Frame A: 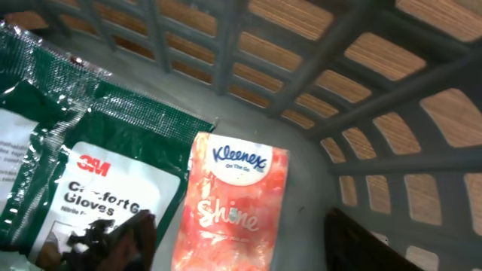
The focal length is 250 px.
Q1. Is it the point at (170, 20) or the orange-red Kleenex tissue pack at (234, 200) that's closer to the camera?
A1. point at (170, 20)

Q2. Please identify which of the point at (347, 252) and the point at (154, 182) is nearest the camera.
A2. point at (347, 252)

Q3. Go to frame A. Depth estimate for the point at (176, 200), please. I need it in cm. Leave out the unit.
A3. 14.6

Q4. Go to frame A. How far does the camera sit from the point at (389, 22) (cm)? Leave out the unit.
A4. 6.2

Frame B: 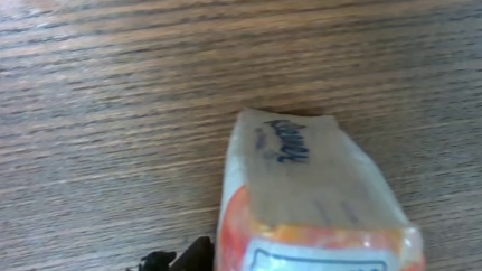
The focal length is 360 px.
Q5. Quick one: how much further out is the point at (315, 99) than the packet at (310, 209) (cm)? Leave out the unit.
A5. 3.6

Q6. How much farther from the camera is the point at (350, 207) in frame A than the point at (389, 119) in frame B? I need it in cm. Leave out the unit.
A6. 4.2

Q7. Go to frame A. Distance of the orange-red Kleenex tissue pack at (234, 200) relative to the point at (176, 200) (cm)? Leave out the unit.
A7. 4.0

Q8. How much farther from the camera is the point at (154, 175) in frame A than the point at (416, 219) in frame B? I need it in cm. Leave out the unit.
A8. 3.6

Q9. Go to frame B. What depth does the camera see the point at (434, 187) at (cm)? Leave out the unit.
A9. 10.1

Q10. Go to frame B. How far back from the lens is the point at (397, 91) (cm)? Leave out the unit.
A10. 9.2

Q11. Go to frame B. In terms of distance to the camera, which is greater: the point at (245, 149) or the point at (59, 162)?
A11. point at (59, 162)

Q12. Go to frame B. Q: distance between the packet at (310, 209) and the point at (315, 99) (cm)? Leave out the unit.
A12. 4.2

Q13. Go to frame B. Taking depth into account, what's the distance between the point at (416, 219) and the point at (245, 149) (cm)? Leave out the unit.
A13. 6.4

